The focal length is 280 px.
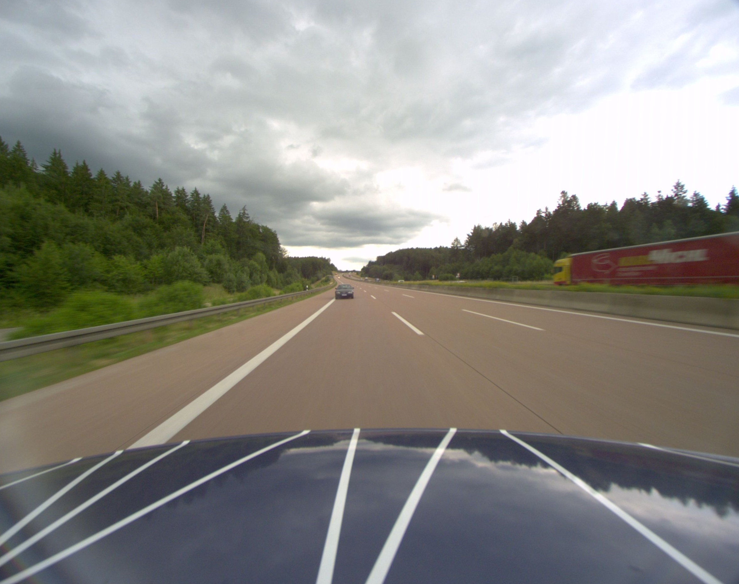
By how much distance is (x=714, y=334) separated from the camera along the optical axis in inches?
315

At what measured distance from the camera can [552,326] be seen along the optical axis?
9726mm

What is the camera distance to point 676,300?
31.1 ft

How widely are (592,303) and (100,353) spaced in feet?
57.7

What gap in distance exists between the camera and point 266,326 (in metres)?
11.0

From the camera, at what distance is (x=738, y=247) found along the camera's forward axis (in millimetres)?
16895

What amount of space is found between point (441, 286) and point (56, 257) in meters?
41.1

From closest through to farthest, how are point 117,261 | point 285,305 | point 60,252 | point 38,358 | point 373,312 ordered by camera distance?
point 38,358 < point 373,312 < point 285,305 < point 60,252 < point 117,261

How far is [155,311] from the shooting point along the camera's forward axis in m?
12.9

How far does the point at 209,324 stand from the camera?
1094 cm

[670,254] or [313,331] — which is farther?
[670,254]

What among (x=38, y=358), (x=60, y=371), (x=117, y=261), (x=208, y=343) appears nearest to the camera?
(x=38, y=358)

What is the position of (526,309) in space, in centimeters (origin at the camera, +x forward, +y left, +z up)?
(1467, -783, -88)

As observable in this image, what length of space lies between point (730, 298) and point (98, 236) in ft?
216

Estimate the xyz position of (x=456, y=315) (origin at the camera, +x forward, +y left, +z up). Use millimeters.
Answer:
(12857, -3843, -1053)

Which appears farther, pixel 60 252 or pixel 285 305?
pixel 60 252

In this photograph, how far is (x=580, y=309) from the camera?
42.9 ft

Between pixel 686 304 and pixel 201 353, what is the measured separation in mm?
14056

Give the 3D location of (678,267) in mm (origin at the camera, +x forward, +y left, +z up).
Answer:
(19956, -20599, 1691)

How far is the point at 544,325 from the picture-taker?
32.4 ft

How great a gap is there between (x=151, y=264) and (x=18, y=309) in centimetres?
1983

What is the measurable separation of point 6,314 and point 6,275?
10.5 m
